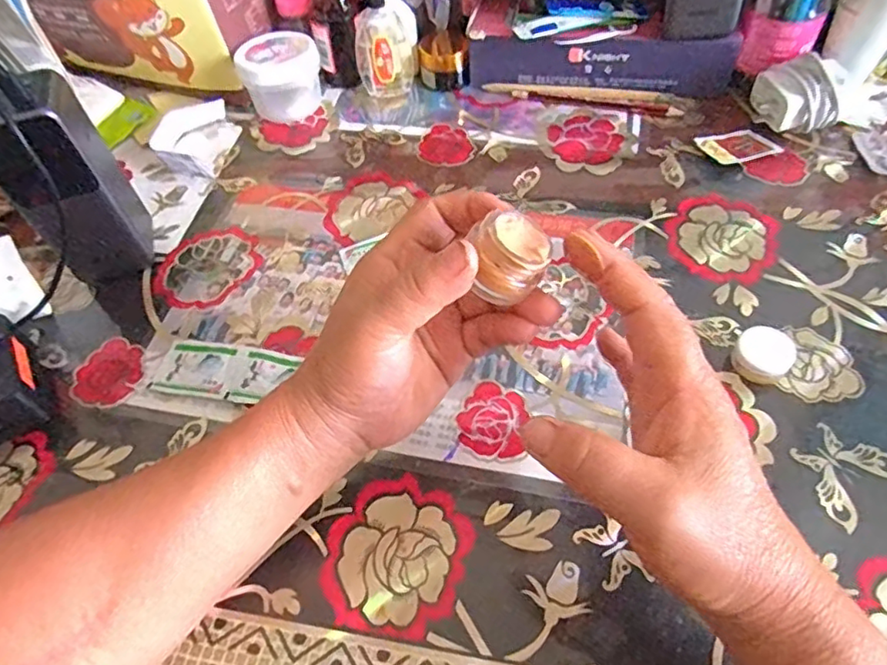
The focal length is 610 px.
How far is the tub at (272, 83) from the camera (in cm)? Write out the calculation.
Edges: (278, 30), (278, 123)
Real span ≈ 7.9 cm
Apparent span = 123 - 30 = 93 px
Depth = focal length * real span / apparent span = 610 * 7.9 / 93 = 51.8 cm
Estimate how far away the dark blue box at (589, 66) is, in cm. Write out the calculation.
Edges: (469, 69), (734, 64)
Real span ≈ 22.3 cm
Apparent span = sqrt((734 - 469)^2 + (69 - 64)^2) = 265 px
Depth = focal length * real span / apparent span = 610 * 22.3 / 265 = 51.3 cm
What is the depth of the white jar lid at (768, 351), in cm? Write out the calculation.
Edges: (730, 355), (796, 355)
Real span ≈ 3.8 cm
Apparent span = 796 - 730 = 66 px
Depth = focal length * real span / apparent span = 610 * 3.8 / 66 = 35.1 cm
